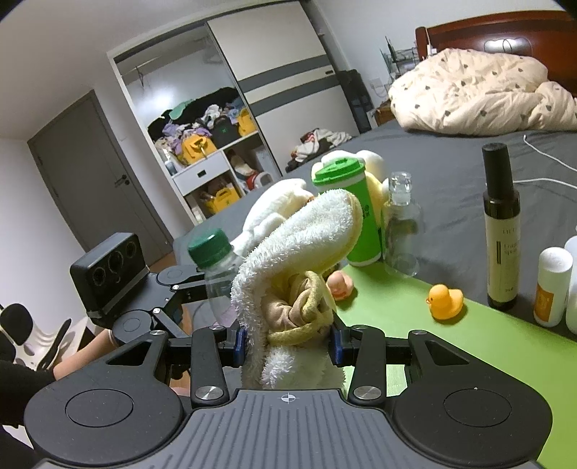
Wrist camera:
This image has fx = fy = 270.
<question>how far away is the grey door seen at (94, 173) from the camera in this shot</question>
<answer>213.1 cm</answer>
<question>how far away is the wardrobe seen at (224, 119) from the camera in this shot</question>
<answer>221.2 cm</answer>
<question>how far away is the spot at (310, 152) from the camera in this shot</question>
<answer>223.9 cm</answer>
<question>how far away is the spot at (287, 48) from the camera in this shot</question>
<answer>209.5 cm</answer>
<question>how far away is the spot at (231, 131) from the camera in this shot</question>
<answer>227.1 cm</answer>
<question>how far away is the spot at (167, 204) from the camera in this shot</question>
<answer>251.7 cm</answer>
